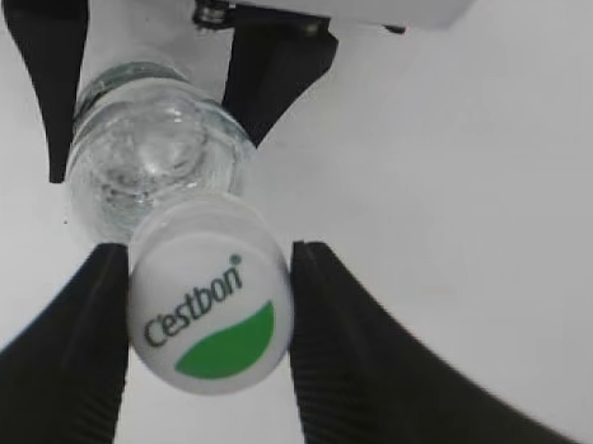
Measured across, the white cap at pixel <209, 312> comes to 2.8 centimeters.
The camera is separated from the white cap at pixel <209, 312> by 10.5 centimeters.
